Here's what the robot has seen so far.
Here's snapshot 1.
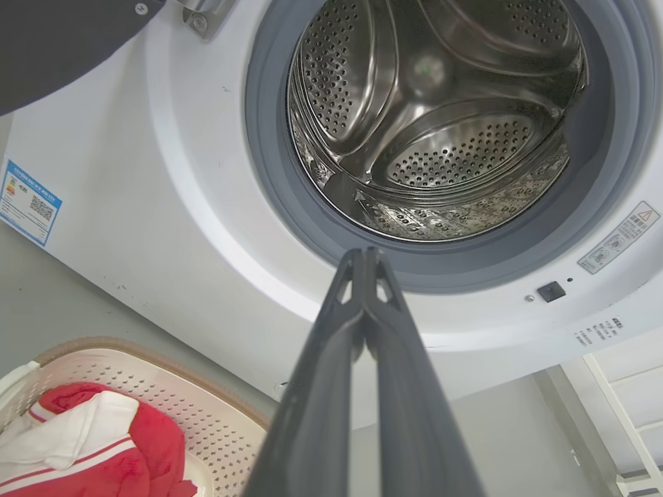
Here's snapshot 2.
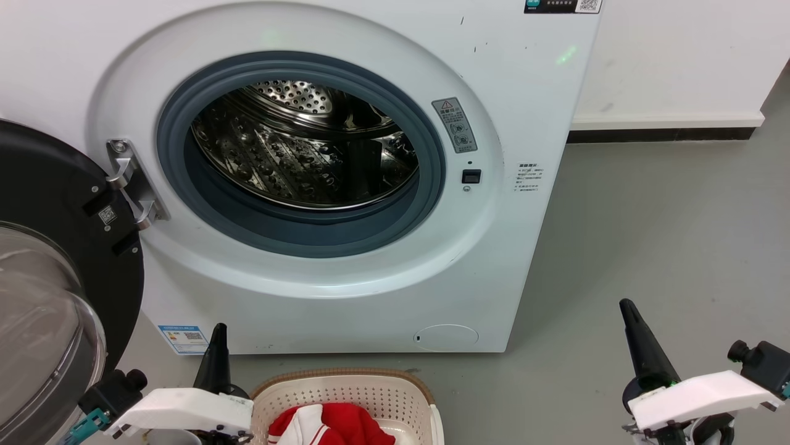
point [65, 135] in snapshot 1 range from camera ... 0.36 m.
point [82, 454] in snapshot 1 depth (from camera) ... 0.37 m.
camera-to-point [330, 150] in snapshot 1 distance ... 0.73 m.
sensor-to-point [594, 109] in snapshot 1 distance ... 0.27 m.
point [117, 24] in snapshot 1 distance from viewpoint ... 0.23 m.
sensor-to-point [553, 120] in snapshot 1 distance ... 0.59 m.
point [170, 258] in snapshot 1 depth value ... 0.43 m.
